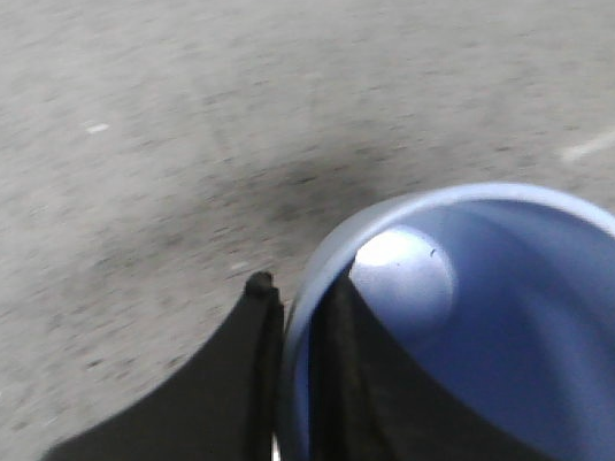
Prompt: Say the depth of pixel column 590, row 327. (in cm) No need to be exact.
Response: 14 cm

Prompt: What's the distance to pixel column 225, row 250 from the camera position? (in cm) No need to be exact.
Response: 25 cm

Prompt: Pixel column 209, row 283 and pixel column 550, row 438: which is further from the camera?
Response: Pixel column 209, row 283

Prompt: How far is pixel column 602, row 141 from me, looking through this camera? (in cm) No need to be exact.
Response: 25 cm

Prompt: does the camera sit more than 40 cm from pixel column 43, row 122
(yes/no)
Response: No

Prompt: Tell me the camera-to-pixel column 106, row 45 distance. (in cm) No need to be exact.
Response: 26 cm

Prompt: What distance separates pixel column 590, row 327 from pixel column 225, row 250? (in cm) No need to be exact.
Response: 15 cm

